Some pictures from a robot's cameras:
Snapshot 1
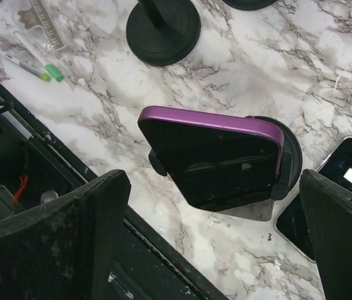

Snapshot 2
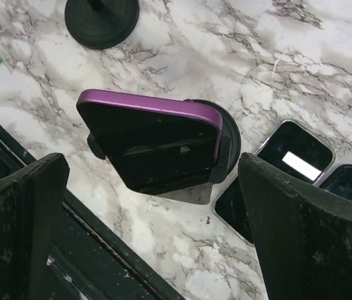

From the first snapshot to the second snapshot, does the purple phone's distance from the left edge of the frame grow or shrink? shrink
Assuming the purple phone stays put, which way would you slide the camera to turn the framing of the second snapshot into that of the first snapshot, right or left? left
